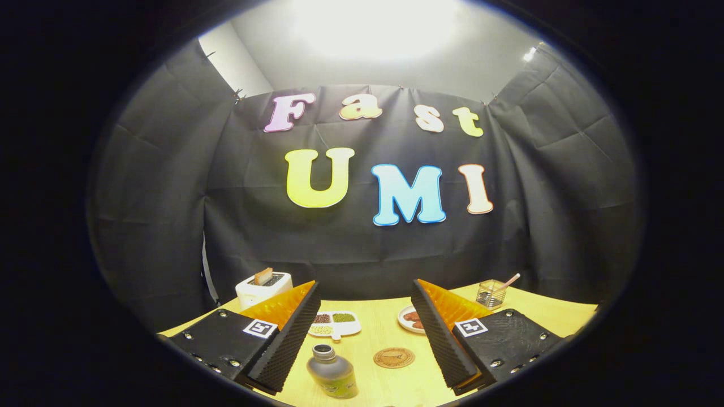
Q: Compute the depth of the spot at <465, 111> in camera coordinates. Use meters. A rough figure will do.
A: Approximately 0.95 m
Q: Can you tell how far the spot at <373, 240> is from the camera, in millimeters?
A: Approximately 739 mm
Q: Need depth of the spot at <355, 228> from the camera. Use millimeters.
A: Approximately 742 mm
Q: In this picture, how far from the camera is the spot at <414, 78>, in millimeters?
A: Approximately 1251 mm
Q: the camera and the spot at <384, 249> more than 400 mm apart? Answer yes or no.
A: Yes
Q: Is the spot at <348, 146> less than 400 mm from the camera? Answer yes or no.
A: No
